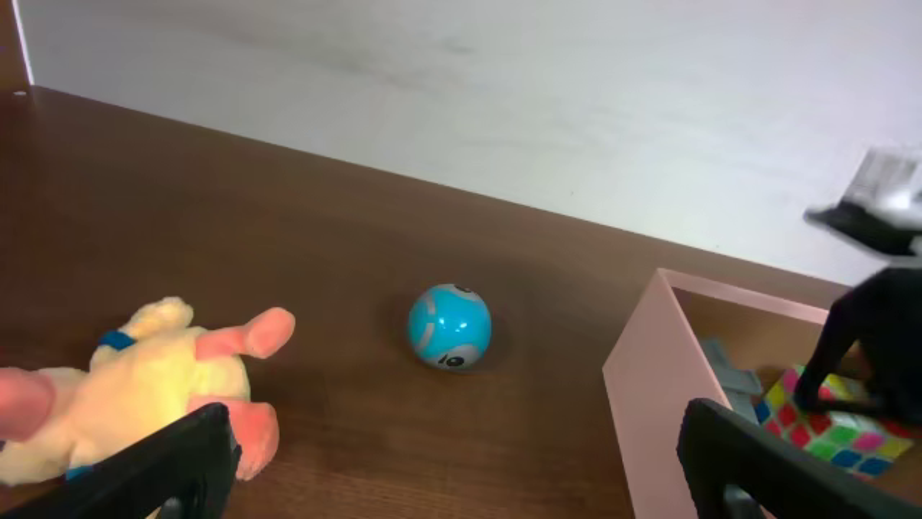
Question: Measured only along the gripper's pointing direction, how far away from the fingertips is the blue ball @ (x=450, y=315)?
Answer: 193 mm

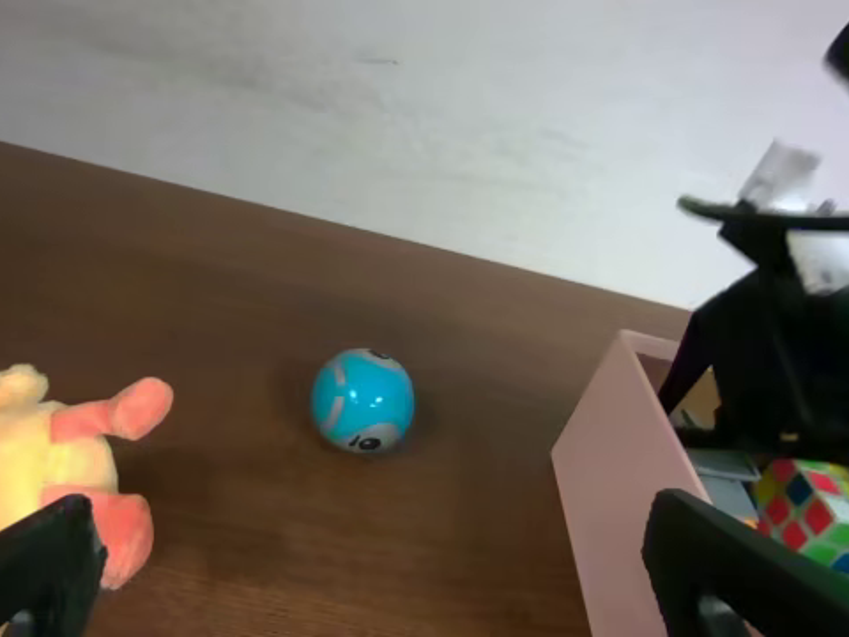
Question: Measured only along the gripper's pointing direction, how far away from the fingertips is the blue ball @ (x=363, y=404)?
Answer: 188 mm

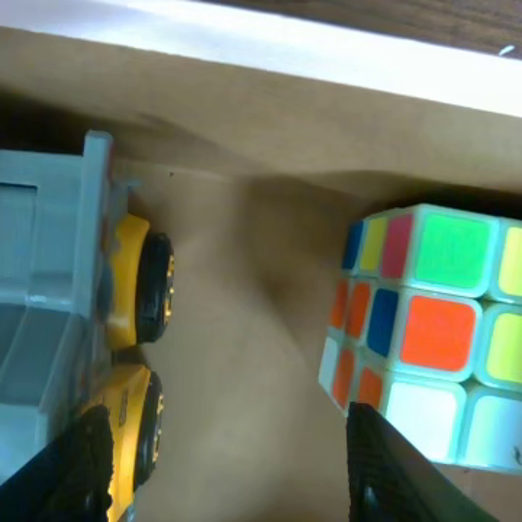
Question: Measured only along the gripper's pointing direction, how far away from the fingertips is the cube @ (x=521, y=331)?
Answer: 15 mm

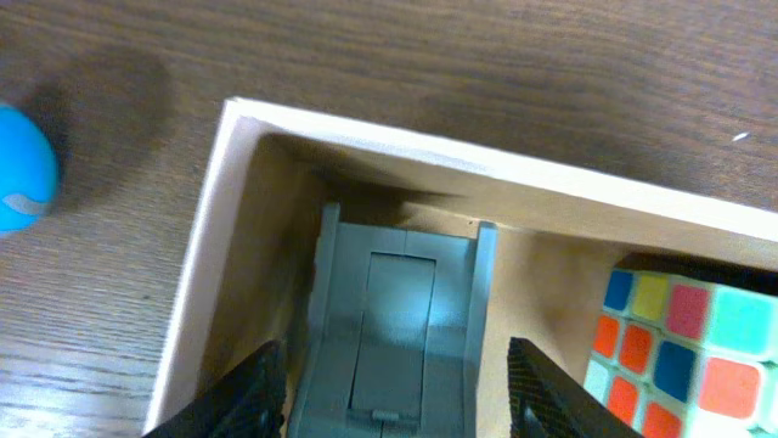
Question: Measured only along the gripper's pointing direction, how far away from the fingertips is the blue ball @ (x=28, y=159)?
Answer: 70 mm

